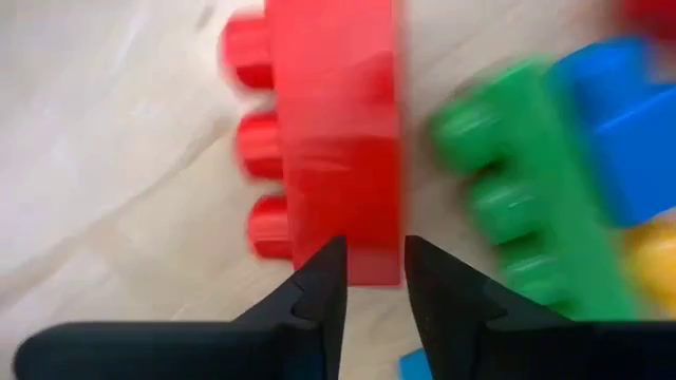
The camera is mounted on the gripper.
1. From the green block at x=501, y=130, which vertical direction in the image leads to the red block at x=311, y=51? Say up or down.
up
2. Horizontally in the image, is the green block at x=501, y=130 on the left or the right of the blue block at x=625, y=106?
left
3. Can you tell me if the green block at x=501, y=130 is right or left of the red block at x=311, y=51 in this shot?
right
